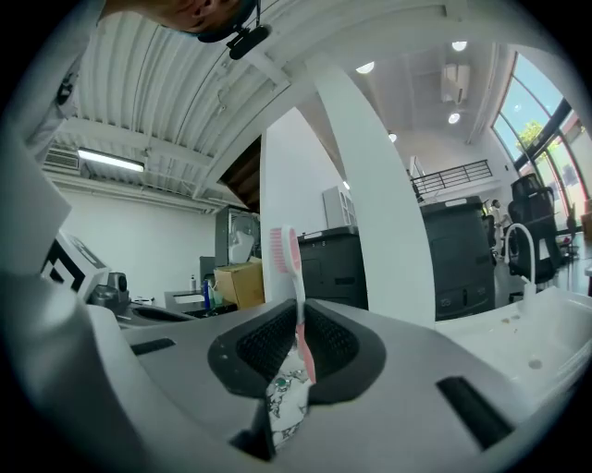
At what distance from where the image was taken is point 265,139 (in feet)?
4.54

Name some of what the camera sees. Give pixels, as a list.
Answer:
- toothbrush (299, 318)

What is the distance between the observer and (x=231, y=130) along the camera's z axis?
1.53m

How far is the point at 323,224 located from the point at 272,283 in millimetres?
1145

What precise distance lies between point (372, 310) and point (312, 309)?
43.4 centimetres

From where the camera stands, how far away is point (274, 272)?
42.51 inches

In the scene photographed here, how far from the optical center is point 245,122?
128.7cm

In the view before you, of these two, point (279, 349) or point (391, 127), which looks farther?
point (391, 127)

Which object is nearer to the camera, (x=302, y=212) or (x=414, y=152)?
(x=302, y=212)

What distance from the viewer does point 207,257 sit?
9.602ft

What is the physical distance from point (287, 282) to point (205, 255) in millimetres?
2839

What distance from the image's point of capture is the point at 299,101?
3.622 ft

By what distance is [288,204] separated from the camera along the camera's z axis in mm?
1409

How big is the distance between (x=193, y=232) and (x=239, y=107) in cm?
284.7

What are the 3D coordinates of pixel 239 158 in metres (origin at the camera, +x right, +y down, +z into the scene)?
(-1.044, -1.250, 2.136)

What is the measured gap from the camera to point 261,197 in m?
1.24

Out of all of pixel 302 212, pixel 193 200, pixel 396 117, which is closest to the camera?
pixel 302 212

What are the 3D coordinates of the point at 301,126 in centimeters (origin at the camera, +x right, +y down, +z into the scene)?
(2.2, -193.0, 221.5)
